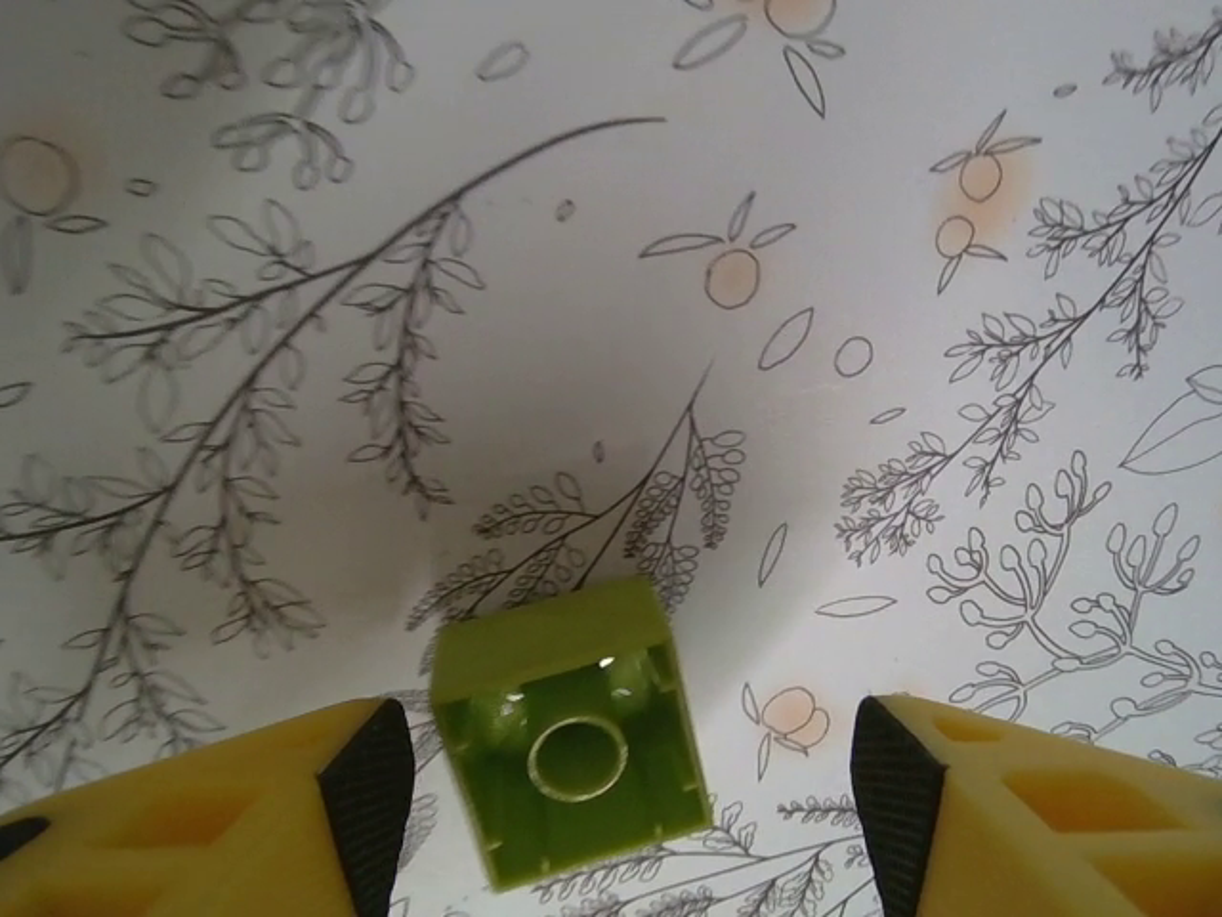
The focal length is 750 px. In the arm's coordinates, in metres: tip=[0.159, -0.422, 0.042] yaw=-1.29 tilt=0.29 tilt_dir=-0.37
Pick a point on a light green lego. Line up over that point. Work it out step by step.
Light green lego: pixel (569, 755)
Spot straight below the gripper: (620, 699)
Error right in the image ≈ -0.007 m
Error up in the image ≈ -0.008 m
Image right, in the arm's axes = (cos(yaw), sin(yaw)) = (cos(-1.29), sin(-1.29)) = (0.277, -0.961)
Image up, in the arm's axes = (-sin(yaw), cos(yaw)) = (0.961, 0.277)
Move = error right × image right + error up × image up = -0.007 × (0.277, -0.961) + (-0.008) × (0.961, 0.277) = (-0.010, 0.005) m
Goal = tip + move = (0.159, -0.422) + (-0.010, 0.005) = (0.149, -0.417) m
Distance to move = √((-0.010)² + 0.005²) = 0.011 m
Lined up before moving (within 0.02 m)? 0.011 < 0.02, so yes
